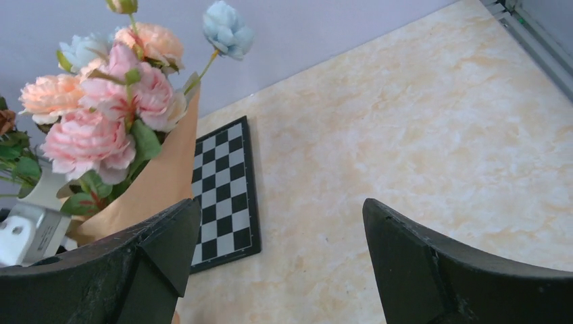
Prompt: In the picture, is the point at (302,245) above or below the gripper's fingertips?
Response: Below.

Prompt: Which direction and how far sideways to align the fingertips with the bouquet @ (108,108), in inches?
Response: Left by 5.4 in.

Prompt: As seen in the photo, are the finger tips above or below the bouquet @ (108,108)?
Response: Below.

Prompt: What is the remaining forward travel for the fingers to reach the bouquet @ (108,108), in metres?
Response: About 0.101 m.

